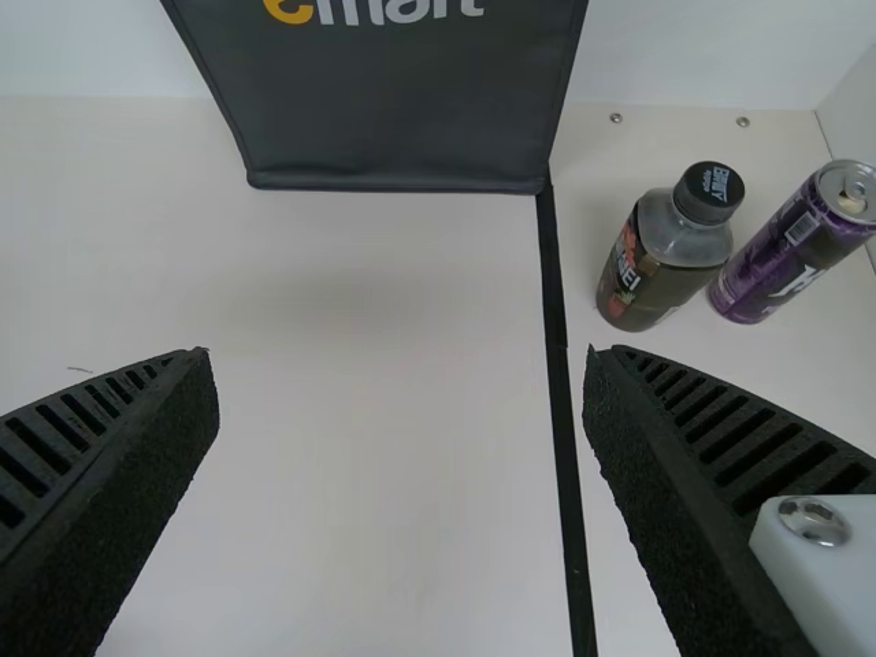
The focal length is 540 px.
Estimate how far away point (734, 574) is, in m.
0.061
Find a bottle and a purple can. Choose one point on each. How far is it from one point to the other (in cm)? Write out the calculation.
Bottle: at (674, 245), depth ≈ 37.1 cm
Purple can: at (828, 218), depth ≈ 36.1 cm
Difference across the image ≈ 10.3 cm
Depth difference = 37.1 − 36.1 = 1.0 cm
Total distance = √(difference across the image² + depth difference²) = √(10.3² + 1.0²) = 10.3 cm
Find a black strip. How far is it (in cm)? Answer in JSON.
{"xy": [549, 245], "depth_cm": 52.2}
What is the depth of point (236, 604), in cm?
38.3
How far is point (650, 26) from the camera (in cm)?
52.2
